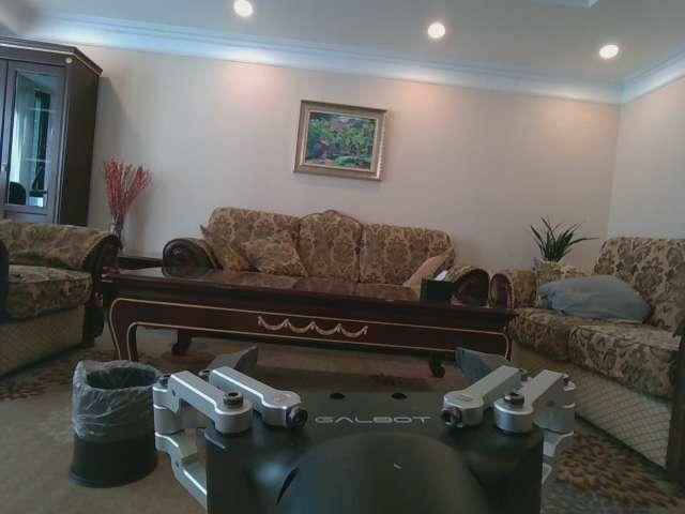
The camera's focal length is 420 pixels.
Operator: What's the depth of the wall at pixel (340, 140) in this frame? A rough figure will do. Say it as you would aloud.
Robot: Thirteen feet.
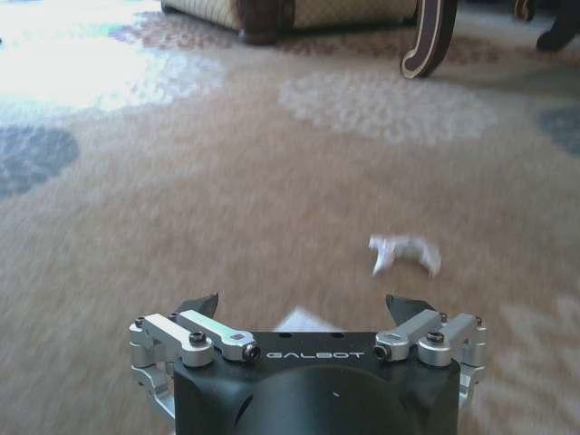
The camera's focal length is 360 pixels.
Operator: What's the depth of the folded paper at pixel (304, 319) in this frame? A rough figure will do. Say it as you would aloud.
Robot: One foot.
